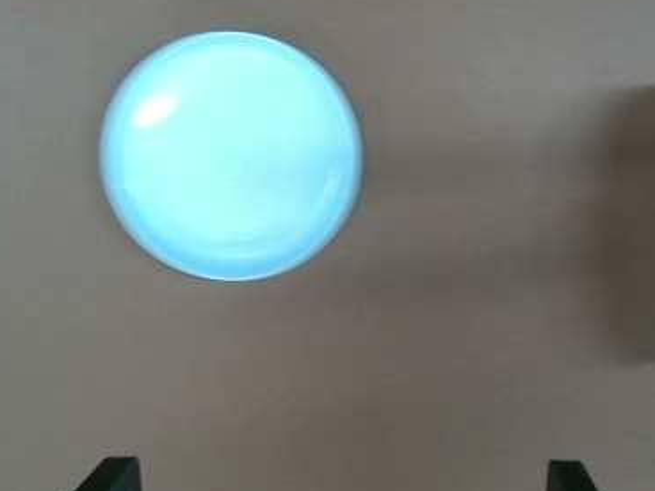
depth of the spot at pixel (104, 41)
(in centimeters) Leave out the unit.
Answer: 51.1
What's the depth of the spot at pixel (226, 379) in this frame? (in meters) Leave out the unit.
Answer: 0.566
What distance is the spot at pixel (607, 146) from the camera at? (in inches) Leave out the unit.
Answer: 23.0
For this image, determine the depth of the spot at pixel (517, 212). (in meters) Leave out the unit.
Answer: 0.580
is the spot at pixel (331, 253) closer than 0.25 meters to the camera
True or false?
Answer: false
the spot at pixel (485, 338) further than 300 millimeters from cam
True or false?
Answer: true
